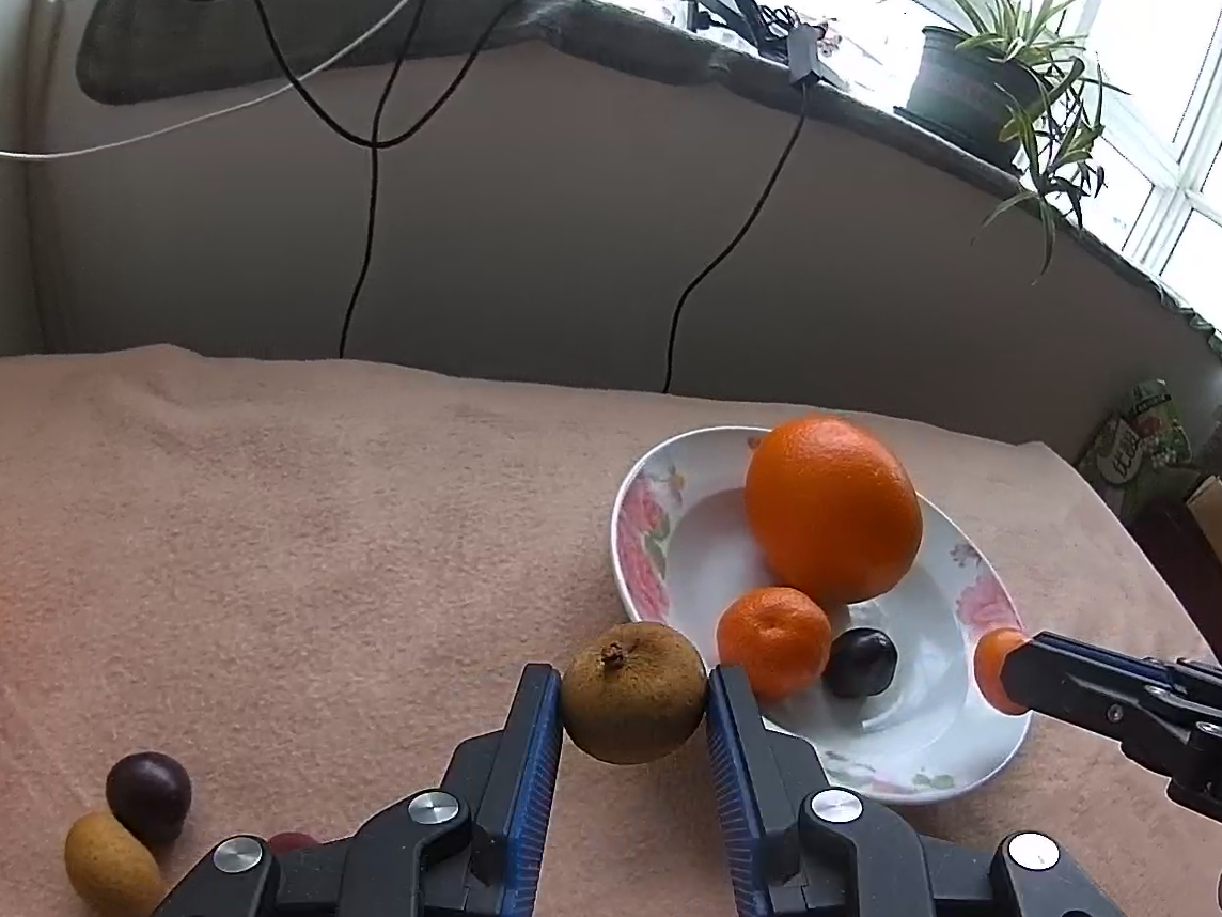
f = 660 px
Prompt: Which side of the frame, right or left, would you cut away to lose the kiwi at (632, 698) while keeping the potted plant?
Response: left

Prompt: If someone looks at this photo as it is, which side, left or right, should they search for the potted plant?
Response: right

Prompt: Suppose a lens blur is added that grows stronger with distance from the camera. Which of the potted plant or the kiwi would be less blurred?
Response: the kiwi

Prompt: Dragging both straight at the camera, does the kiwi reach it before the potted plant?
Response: yes

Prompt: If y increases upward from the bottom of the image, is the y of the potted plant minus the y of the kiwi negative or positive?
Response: positive

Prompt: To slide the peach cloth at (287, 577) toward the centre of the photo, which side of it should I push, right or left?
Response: left

